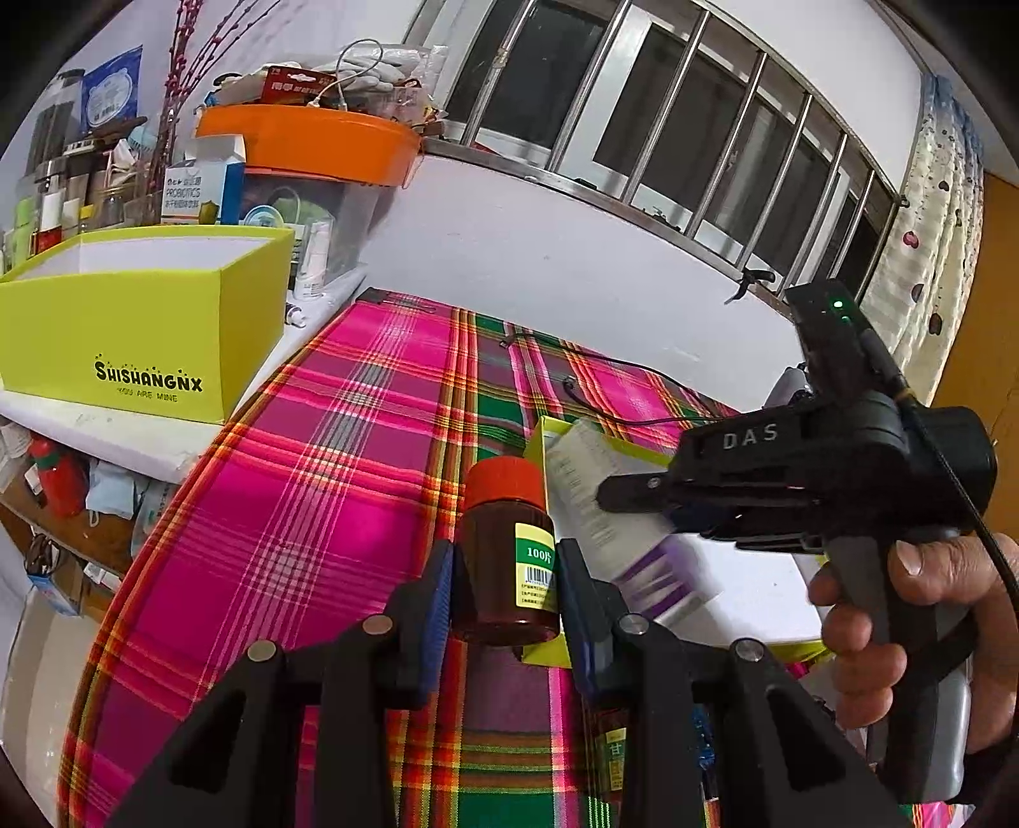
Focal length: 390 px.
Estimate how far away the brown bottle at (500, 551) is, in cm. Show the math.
Real size ≈ 2.8 cm
Opposite edges: (455, 554), (553, 549)
Size in pixels = √((553 - 455)² + (554 - 549)²) = 98 px
Depth = focal length × real size / size in pixels = 390 × 2.8 / 98 = 11.1 cm
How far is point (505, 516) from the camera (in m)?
0.11
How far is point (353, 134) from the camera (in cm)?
28.4
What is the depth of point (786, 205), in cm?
58.3
